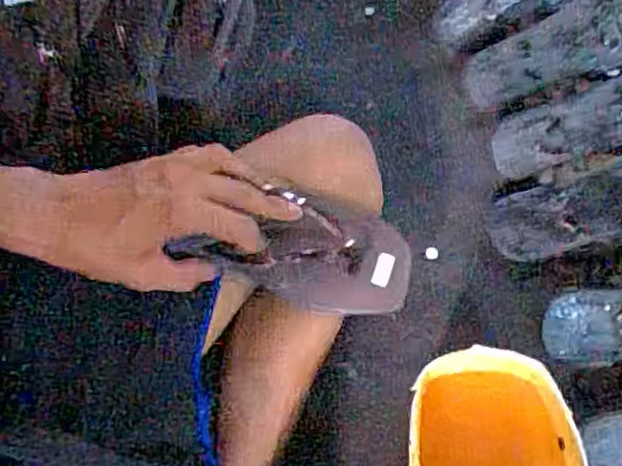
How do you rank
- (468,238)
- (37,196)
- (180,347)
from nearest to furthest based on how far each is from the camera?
(37,196) < (180,347) < (468,238)

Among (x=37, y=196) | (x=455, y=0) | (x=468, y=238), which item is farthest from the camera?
(x=455, y=0)

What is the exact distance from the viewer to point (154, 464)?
18.50 inches

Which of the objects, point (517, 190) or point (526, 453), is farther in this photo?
point (517, 190)

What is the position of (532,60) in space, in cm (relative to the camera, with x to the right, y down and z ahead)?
(23.3, -18.1, 68.5)

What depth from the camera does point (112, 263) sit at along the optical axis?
1.483ft

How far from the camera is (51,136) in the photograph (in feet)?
2.103

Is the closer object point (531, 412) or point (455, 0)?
point (531, 412)

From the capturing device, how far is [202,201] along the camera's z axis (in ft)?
1.486

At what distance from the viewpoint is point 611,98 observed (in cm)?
65.7

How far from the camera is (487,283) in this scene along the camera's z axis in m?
0.610

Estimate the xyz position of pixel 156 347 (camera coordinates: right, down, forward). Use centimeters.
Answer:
(-10.6, 7.9, 47.9)

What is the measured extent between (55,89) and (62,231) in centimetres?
22.8

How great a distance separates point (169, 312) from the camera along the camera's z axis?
1.585 ft

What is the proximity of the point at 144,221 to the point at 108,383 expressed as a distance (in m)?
0.112

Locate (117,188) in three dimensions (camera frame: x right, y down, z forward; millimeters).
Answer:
(-122, -28, 440)

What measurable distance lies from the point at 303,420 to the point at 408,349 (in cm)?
10.9

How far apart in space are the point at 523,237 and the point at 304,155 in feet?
0.736

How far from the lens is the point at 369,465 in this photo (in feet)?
1.789

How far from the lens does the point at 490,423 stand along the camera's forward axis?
502mm

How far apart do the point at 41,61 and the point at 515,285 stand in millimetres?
457

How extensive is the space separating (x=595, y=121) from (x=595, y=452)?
321mm

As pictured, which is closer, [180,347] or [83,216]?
[83,216]
